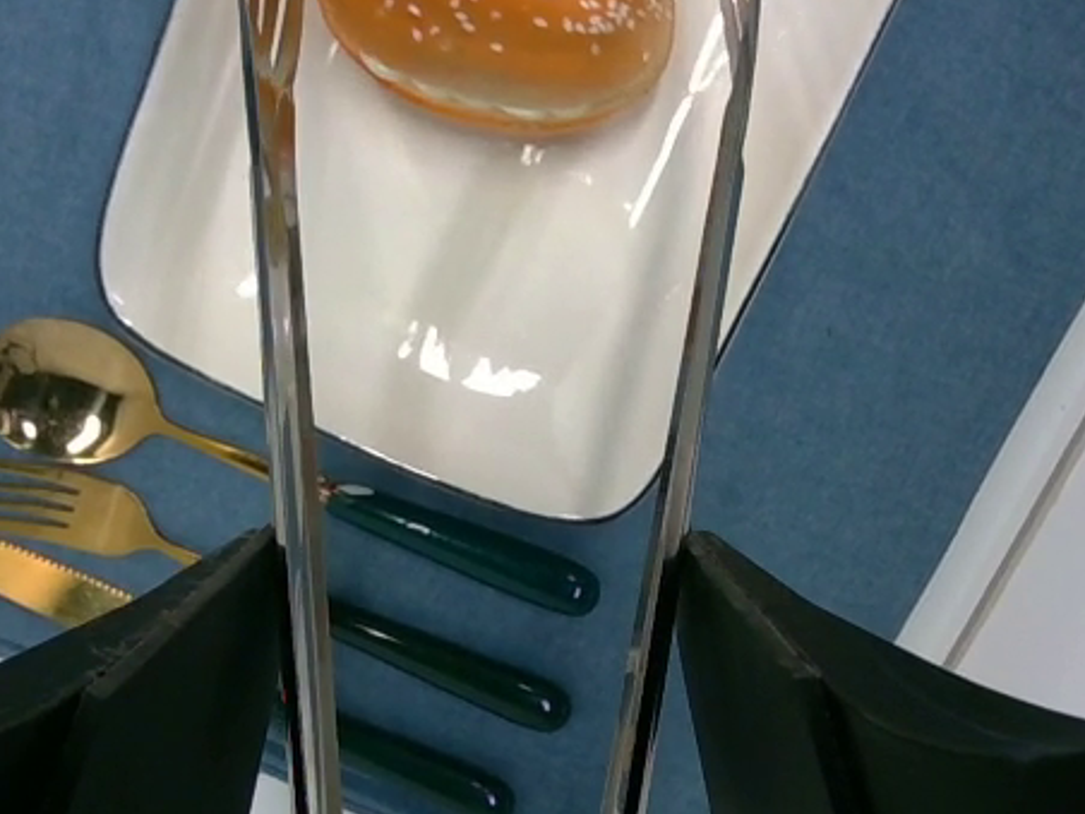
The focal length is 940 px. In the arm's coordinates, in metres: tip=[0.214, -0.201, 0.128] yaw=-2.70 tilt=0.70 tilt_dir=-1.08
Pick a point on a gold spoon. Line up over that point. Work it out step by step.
Gold spoon: pixel (54, 390)
Spot straight below the gripper: (506, 445)
Gap right in the picture ≈ -0.126 m
Gap up in the picture ≈ 0.014 m
Picture right, in the arm's axes = (cos(yaw), sin(yaw)) = (cos(-2.70), sin(-2.70)) = (-0.904, -0.427)
Picture up, in the arm's axes = (-sin(yaw), cos(yaw)) = (0.427, -0.904)
Move = gap right * picture right + gap up * picture up = -0.126 * (-0.904, -0.427) + 0.014 * (0.427, -0.904) = (0.120, 0.041) m
Target = tip + move = (0.214, -0.201) + (0.120, 0.041) = (0.334, -0.160) m
Length of the move = sqrt(0.120^2 + 0.041^2) = 0.127 m
Already lined up (within 0.02 m)? 0.127 >= 0.02, so no
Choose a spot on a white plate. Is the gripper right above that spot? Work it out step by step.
White plate: pixel (459, 315)
Spot straight below the gripper: (506, 445)
Gap right in the picture ≈ -0.011 m
Gap up in the picture ≈ 0.033 m
Picture right, in the arm's axes = (cos(yaw), sin(yaw)) = (cos(-2.70), sin(-2.70)) = (-0.904, -0.427)
Picture up, in the arm's axes = (-sin(yaw), cos(yaw)) = (0.427, -0.904)
Move = gap right * picture right + gap up * picture up = -0.011 * (-0.904, -0.427) + 0.033 * (0.427, -0.904) = (0.024, -0.025) m
Target = tip + move = (0.214, -0.201) + (0.024, -0.025) = (0.238, -0.226) m
Length of the move = sqrt(0.024^2 + (-0.025)^2) = 0.035 m
Lined up (within 0.02 m)? 0.035 >= 0.02, so no
